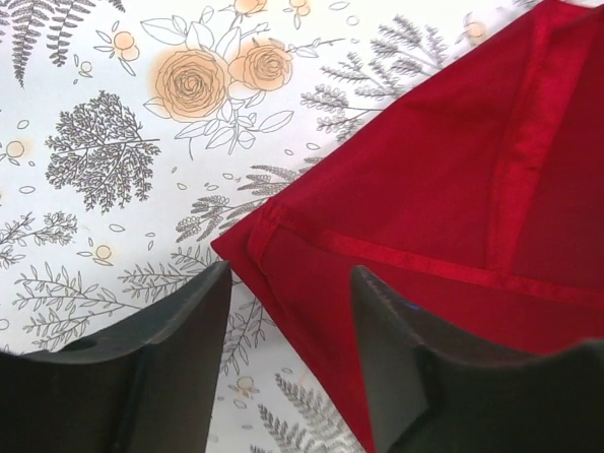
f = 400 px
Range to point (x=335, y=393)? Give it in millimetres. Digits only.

203

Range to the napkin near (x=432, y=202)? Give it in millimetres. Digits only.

211

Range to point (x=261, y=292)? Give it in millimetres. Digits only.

199

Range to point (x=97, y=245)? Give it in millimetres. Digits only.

203

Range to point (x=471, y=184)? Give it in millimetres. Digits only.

212

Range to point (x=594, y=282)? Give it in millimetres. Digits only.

215

